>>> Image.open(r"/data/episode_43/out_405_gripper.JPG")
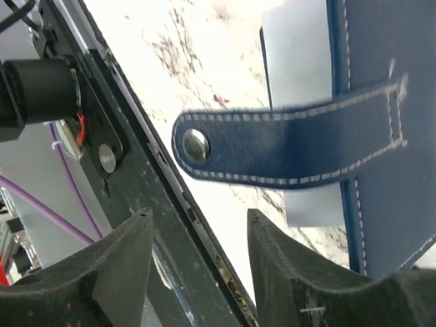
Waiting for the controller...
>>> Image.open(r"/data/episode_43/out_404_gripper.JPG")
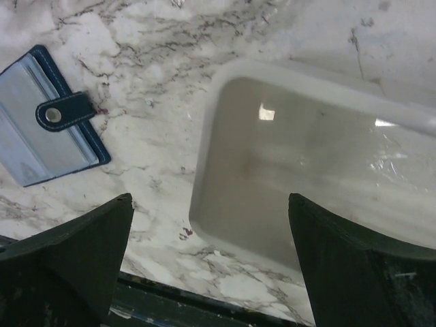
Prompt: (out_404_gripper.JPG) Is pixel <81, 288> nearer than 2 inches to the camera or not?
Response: nope

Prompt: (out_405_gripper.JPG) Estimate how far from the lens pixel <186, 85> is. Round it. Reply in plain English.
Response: 10 inches.

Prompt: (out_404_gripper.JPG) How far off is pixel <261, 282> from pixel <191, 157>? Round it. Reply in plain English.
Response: It's about 5 inches.

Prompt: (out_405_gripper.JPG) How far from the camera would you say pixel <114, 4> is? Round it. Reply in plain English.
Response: It's roughly 11 inches from the lens.

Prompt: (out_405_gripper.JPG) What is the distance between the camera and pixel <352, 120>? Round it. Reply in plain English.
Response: It's roughly 3 inches from the lens.

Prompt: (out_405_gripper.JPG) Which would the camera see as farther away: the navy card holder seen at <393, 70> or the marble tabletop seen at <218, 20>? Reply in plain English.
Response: The marble tabletop sits farther back.

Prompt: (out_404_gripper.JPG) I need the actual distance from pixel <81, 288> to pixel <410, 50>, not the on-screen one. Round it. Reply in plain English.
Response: I get 7 inches.

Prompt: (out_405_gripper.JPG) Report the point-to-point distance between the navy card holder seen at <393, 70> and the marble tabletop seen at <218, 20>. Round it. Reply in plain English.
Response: Straight line: 5 inches.

